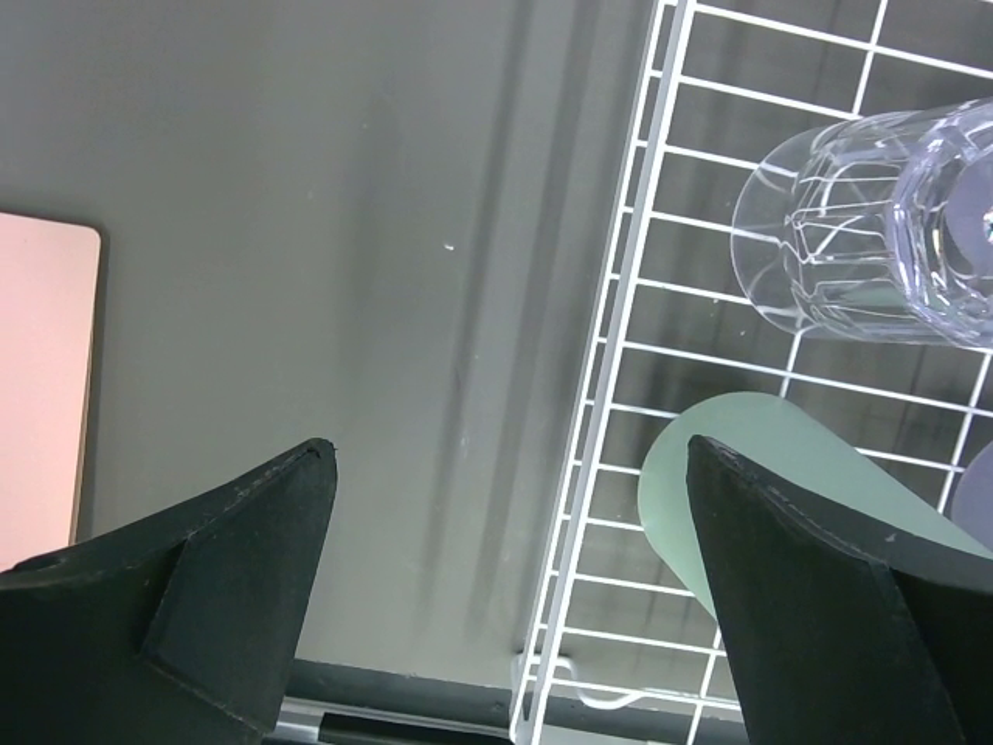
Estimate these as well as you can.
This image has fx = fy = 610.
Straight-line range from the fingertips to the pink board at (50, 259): 0.251 m.
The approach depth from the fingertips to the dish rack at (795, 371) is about 0.115 m.
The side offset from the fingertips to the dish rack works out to 0.143 m to the right.
